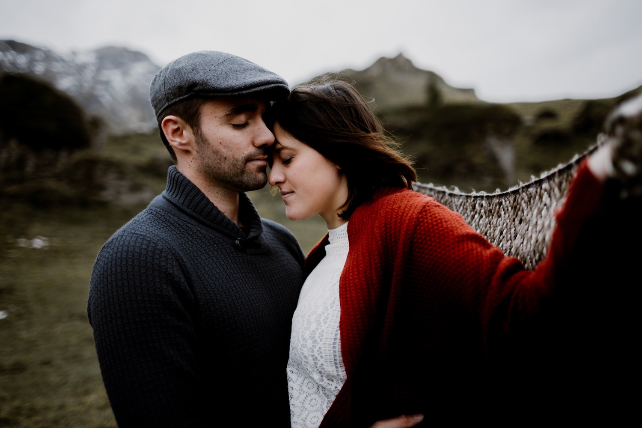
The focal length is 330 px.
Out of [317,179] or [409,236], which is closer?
[409,236]

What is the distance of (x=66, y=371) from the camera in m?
3.68

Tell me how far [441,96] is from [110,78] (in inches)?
2958

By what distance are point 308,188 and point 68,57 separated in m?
65.0

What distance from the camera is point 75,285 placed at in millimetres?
5617

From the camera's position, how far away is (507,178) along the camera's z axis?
17.2 m

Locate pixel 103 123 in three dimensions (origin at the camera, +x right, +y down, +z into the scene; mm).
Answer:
(-9836, -4072, 15008)

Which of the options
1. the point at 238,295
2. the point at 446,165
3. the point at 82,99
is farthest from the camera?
the point at 82,99

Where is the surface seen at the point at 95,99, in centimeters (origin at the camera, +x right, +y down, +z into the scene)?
(-3342, -1692, 4925)

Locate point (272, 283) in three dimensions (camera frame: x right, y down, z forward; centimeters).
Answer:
(-26, 37, 176)

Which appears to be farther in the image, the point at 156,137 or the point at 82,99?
the point at 82,99

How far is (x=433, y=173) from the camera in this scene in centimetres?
1945

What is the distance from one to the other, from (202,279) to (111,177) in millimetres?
11678

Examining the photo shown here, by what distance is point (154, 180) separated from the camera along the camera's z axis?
1345cm

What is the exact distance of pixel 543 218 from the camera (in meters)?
1.02

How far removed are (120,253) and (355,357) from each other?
0.99 meters

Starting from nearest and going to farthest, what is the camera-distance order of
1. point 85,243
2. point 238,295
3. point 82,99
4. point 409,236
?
point 409,236 < point 238,295 < point 85,243 < point 82,99

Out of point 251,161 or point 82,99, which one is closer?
point 251,161

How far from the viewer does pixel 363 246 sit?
1.36 m

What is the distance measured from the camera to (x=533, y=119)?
20297 mm

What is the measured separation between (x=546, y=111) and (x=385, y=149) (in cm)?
2363

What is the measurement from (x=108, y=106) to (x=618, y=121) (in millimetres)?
73987

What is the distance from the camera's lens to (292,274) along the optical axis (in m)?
1.93
